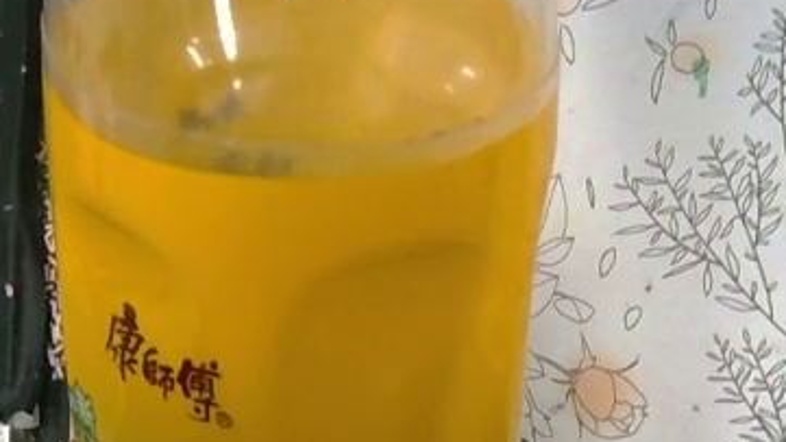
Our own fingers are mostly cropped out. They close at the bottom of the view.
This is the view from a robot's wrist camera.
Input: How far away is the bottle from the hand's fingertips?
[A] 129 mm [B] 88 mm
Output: B
